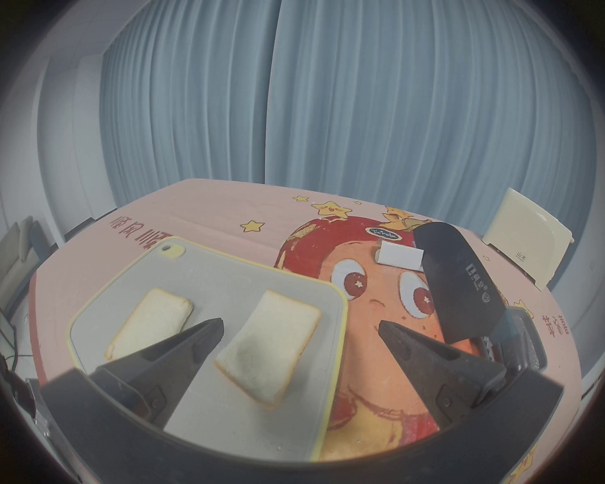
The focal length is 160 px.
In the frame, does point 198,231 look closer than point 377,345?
No

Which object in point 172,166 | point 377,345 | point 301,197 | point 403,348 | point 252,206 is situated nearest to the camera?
point 403,348

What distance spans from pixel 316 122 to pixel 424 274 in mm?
854

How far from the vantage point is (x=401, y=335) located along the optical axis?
72 millimetres

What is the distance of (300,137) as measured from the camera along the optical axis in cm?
77.9

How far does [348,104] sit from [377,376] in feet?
3.10

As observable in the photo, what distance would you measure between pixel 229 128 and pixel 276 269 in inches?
41.05

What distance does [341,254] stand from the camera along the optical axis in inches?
8.17

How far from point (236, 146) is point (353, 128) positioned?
2.228ft

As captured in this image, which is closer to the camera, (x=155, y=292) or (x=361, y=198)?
(x=155, y=292)

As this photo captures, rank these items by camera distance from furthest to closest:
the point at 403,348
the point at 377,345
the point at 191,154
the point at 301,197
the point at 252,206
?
the point at 191,154
the point at 301,197
the point at 252,206
the point at 377,345
the point at 403,348

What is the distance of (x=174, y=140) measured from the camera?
0.95m

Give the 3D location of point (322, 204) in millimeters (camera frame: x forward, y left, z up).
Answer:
(339, -44, 78)

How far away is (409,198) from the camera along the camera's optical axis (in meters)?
0.78

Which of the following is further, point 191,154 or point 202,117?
point 191,154

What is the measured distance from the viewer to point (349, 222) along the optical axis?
0.28m

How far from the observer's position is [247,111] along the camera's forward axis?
73.4 centimetres

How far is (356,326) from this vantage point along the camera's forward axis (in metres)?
0.13

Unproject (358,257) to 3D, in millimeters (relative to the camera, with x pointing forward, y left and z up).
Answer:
(204, -72, -20)

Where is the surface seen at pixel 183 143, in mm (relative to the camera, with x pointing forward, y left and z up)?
(960, 905, 752)

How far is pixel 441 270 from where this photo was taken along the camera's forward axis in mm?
144

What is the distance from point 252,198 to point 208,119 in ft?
3.28

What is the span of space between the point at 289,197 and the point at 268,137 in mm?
639
